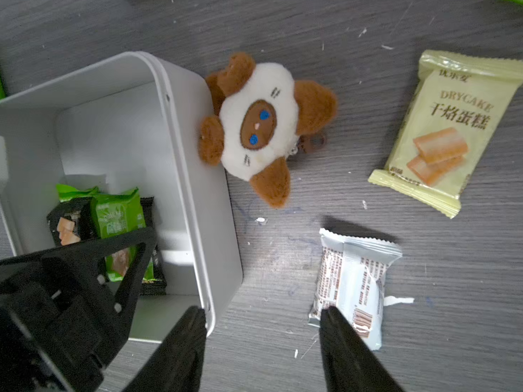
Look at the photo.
[request] Relative move from jaws to the storage box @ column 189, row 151?
[reply] 5.2 cm left, 3.6 cm up and 8.0 cm forward to reach the storage box.
[request] Relative move from jaws to the cream-yellow packet @ column 450, row 132?
[reply] 10.4 cm right, 4.9 cm up and 7.4 cm forward to reach the cream-yellow packet @ column 450, row 132.
[request] Relative move from jaws to the plush toy?
[reply] 1.0 cm left, 5.0 cm up and 8.5 cm forward to reach the plush toy.
[request] How much further along its pointing direction must the tool tip go to reach the level of the white packet @ column 354, row 284?
[reply] Still 5.8 cm.
[request] The gripper needs to line up with the white packet @ column 354, row 284; what side-to-side move does that take?
[reply] It comes to 5.9 cm right.
